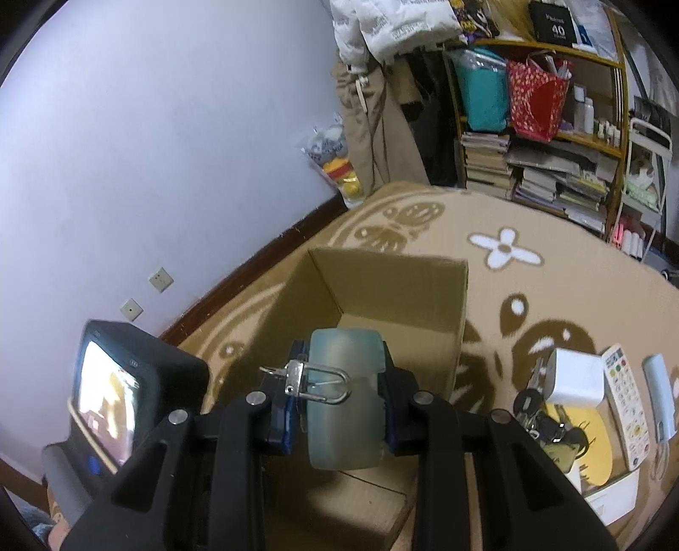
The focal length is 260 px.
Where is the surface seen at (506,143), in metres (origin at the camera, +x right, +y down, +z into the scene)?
(0.614, -0.502, 0.708)

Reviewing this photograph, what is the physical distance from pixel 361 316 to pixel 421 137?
0.991 metres

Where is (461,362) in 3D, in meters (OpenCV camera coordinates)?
(0.123, 0.081, 0.232)

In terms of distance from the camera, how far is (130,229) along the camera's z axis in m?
0.791

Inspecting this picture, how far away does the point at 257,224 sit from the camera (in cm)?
114.8

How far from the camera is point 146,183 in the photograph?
767mm

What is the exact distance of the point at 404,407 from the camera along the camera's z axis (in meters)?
0.077

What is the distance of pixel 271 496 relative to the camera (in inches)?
7.34

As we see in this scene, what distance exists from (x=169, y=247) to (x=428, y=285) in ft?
3.523

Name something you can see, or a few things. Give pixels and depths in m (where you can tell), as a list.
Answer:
- crowded bookshelf (551, 169)
- remote control (626, 402)
- small silver padlock (316, 384): 0.087 m
- yellow disc (594, 444)
- translucent pale-teal rounded case (343, 424): 0.083 m
- box (394, 297): 0.244 m

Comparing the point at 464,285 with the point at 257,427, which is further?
the point at 464,285

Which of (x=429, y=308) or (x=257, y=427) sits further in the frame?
(x=429, y=308)

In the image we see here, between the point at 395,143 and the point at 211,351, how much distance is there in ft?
3.257

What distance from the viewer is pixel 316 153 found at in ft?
3.351

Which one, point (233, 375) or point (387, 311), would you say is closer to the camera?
point (233, 375)

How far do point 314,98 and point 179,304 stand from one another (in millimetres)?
1144

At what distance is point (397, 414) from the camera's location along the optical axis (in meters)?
0.074

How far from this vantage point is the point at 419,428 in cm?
6.8
